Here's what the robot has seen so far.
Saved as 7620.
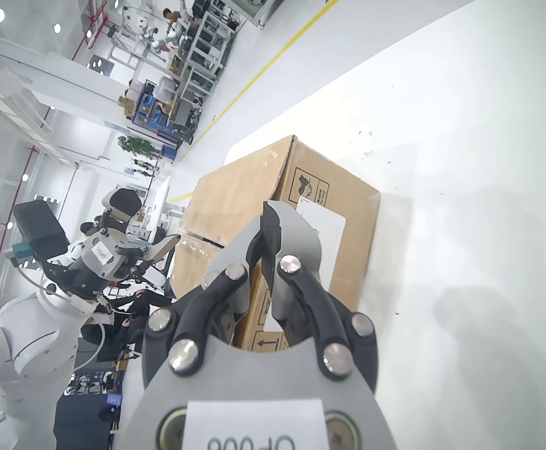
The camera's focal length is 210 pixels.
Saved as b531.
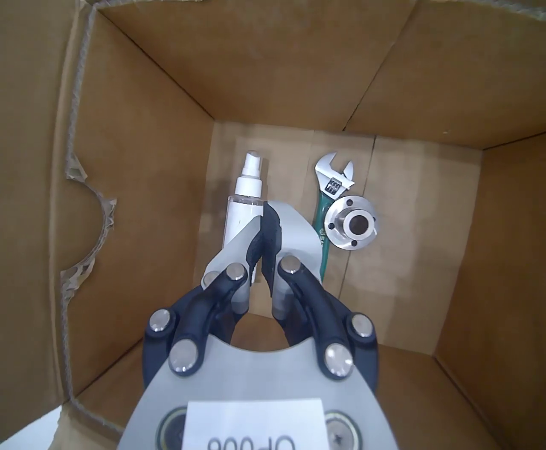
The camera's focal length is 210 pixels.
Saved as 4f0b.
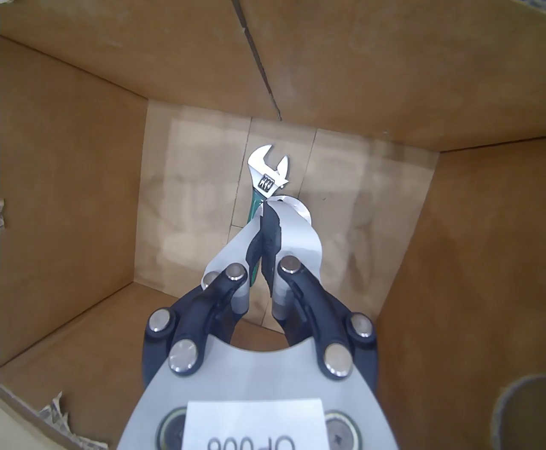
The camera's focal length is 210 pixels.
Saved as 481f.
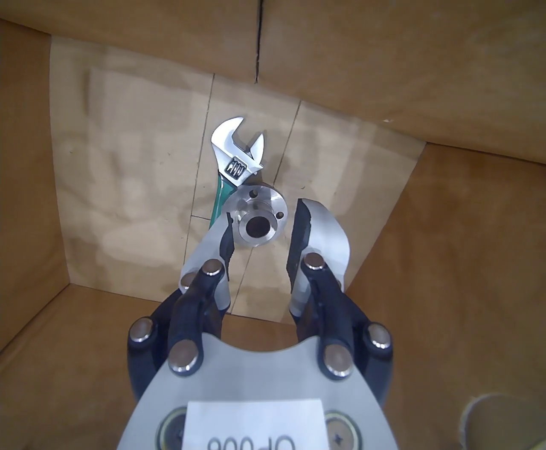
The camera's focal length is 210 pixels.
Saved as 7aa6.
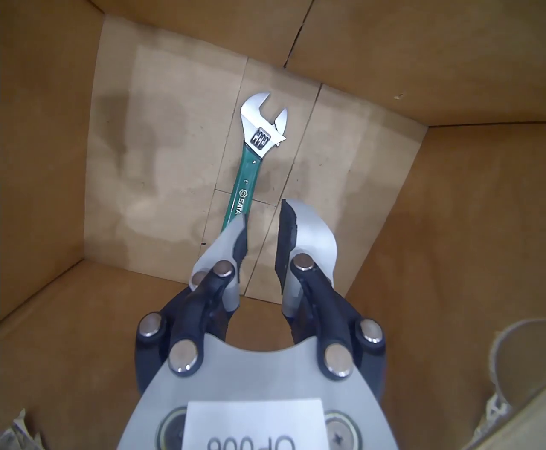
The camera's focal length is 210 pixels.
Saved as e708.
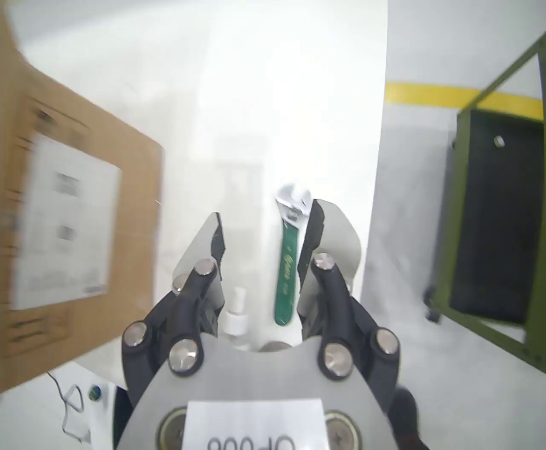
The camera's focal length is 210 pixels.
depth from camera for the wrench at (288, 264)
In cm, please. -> 21.2
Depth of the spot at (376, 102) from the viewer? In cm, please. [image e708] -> 21.3
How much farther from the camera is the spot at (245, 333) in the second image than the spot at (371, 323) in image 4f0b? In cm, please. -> 14.9
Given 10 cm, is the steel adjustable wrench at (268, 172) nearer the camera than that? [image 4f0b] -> no
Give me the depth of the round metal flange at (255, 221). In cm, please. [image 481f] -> 15.6
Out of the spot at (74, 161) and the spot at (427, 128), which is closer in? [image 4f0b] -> spot at (427, 128)
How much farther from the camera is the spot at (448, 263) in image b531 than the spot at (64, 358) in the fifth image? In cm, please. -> 8.2
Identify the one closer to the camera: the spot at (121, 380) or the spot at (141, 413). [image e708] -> spot at (141, 413)
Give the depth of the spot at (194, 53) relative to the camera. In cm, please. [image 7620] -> 413.3
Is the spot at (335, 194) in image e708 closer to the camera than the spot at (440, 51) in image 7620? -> yes
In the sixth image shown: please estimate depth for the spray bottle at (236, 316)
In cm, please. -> 23.4
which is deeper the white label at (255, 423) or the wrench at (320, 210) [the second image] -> wrench
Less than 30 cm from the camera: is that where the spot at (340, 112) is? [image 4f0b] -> yes
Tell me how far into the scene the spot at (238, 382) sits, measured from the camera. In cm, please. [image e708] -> 5.2
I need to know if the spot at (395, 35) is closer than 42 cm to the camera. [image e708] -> no
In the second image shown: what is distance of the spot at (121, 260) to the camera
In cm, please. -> 14.7
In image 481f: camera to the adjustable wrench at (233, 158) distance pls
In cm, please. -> 15.5
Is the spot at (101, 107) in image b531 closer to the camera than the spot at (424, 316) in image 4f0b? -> yes
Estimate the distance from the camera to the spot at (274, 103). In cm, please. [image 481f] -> 14.6
